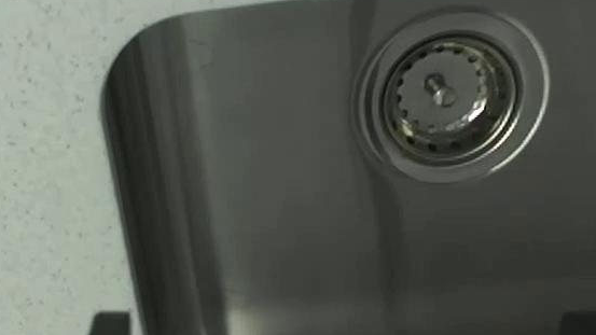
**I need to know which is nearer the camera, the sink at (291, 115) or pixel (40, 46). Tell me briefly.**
Should be pixel (40, 46).

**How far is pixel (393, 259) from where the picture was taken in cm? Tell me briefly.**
Roughly 56.4 centimeters from the viewpoint.

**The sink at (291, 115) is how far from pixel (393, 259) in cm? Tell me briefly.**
Somewhere around 12.8 centimeters.

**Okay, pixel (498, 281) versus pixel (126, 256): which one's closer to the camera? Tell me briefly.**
Pretty sure it's pixel (126, 256).

